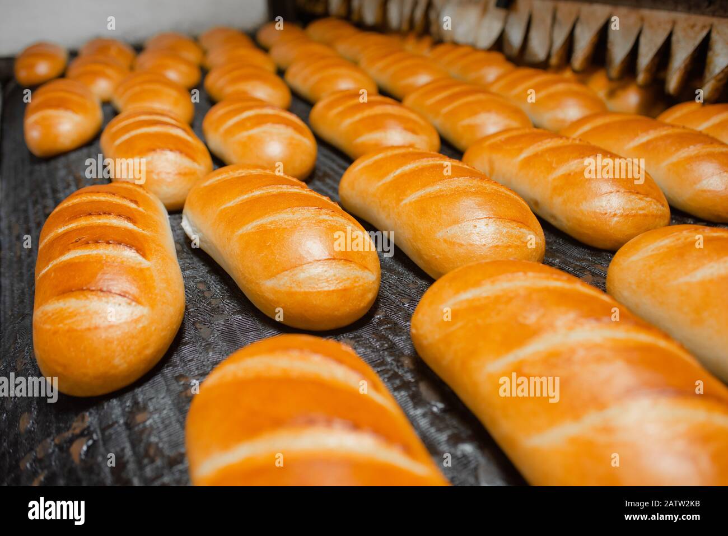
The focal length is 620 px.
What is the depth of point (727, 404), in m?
0.284
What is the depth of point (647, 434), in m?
0.272
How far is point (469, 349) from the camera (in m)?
0.334
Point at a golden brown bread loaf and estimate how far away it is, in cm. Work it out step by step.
Pixel: (301, 420)
Edges: (191, 407), (421, 442)
Apparent size = sqrt((421 - 191)^2 + (442 - 407)^2) = 233 px
Physical size: about 10.5 cm
Distance = focal length * physical size / apparent size = 620 * 10.5 / 233 = 27.9 cm
